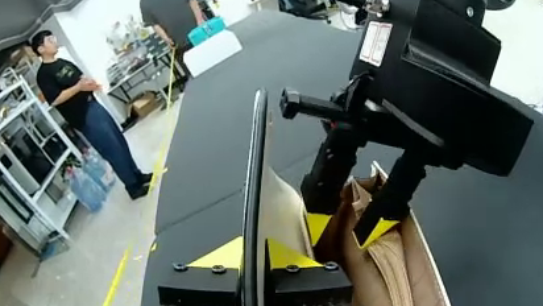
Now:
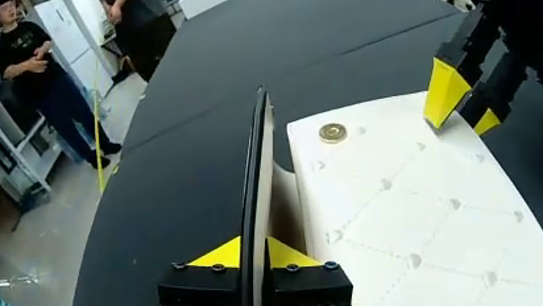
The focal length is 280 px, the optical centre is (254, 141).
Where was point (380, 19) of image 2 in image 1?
hidden
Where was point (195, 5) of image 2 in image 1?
[200, 62]
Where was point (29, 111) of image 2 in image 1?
[43, 161]
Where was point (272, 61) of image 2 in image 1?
[280, 141]
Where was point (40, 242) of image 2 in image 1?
[61, 289]
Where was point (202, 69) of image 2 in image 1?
[217, 144]
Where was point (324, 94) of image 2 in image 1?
hidden
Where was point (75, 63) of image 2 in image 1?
hidden
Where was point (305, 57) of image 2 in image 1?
[308, 138]
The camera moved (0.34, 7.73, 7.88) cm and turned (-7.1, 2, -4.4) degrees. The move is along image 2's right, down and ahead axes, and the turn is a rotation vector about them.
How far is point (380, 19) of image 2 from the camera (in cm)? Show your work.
In image 1: hidden, so can't triangulate
Depth ≈ 46.3 cm
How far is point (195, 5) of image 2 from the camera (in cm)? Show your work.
In image 1: (200, 62)
Lens distortion: too large to triangulate
Depth ≈ 139.0 cm
